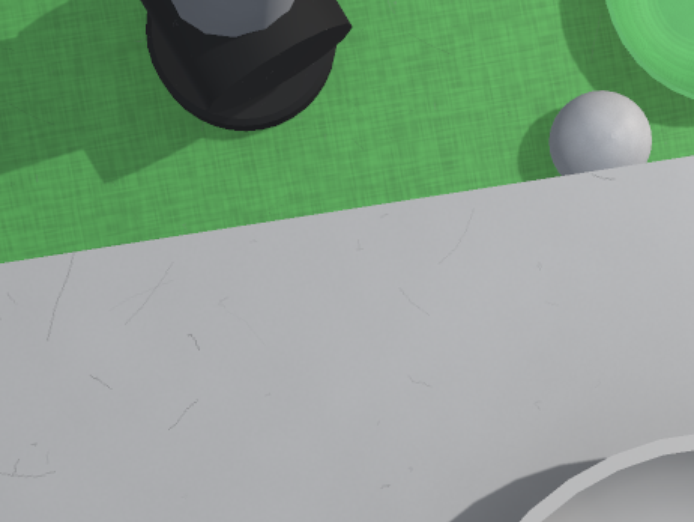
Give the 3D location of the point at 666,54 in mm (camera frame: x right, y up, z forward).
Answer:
(218, 140, 785)

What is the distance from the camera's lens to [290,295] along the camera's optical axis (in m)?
0.232

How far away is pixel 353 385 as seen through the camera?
233mm

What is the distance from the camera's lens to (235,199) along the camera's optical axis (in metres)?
0.781

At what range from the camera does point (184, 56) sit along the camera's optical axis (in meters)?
0.628

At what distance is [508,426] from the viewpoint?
9.21 inches

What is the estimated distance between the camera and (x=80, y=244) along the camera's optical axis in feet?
2.547

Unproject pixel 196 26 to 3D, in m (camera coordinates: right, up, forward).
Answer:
(-0.078, 0.122, 0.609)

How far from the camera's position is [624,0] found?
77.7 centimetres

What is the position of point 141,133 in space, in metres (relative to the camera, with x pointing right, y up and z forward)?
(-0.136, 0.085, 0.779)

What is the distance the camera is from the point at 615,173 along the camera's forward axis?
0.773 ft

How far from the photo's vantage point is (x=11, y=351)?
0.754 feet
